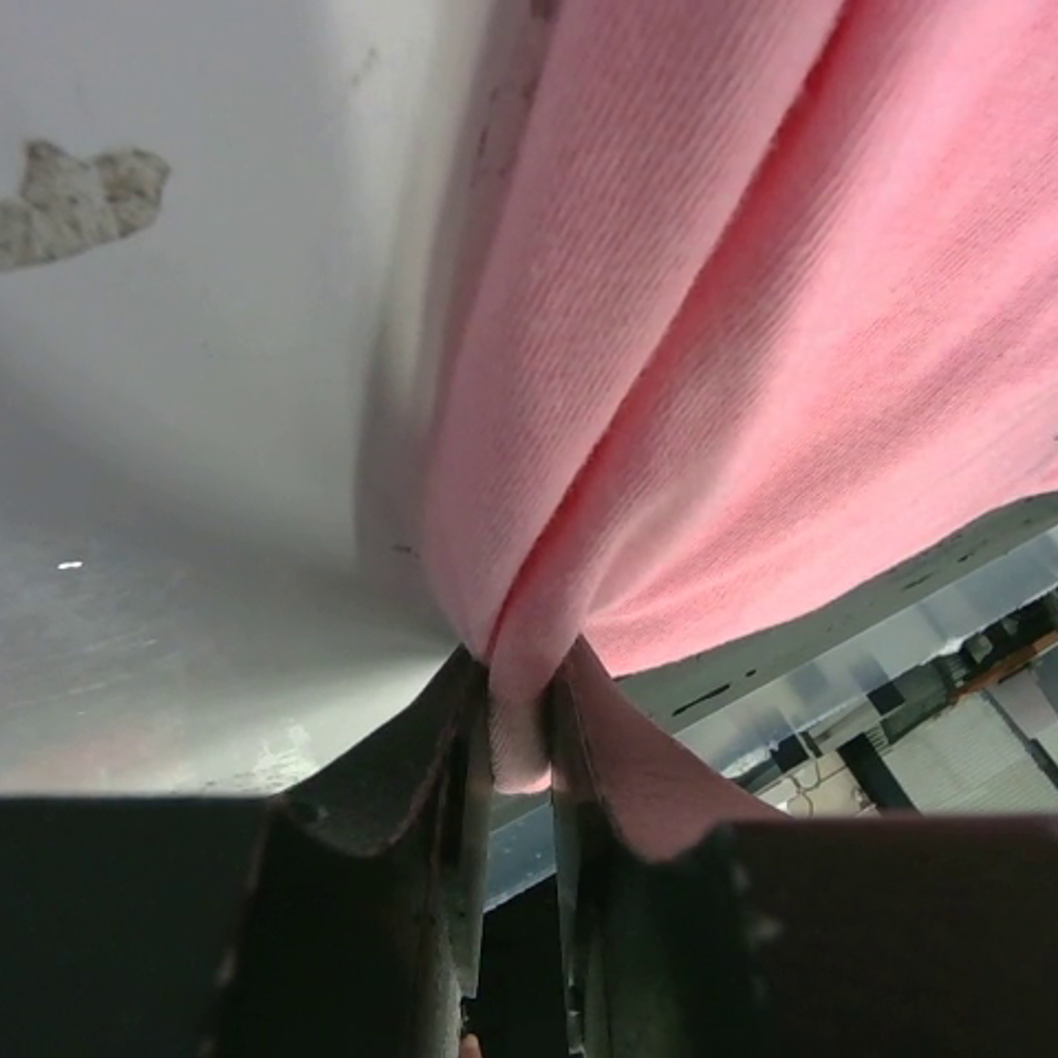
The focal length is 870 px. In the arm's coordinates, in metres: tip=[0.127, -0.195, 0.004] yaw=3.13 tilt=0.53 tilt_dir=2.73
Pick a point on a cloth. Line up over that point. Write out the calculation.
Cloth: at (933, 192)
Going straight down, the gripper lands at: (511, 631)
Error right in the picture ≈ 0.049 m
Error up in the picture ≈ 0.078 m
Picture right, in the arm's axes = (cos(yaw), sin(yaw)) = (cos(3.13), sin(3.13)) = (-1.000, 0.012)
Picture up, in the arm's axes = (-sin(yaw), cos(yaw)) = (-0.012, -1.000)
Move = error right × picture right + error up × picture up = 0.049 × (-1.000, 0.012) + 0.078 × (-0.012, -1.000) = (-0.050, -0.077) m
New position = tip + move = (0.127, -0.195) + (-0.050, -0.077) = (0.077, -0.272) m
Length of the move = √((-0.050)² + (-0.077)²) = 0.092 m
Lined up before the move (within 0.02 m)? 0.092 ≥ 0.02, so no
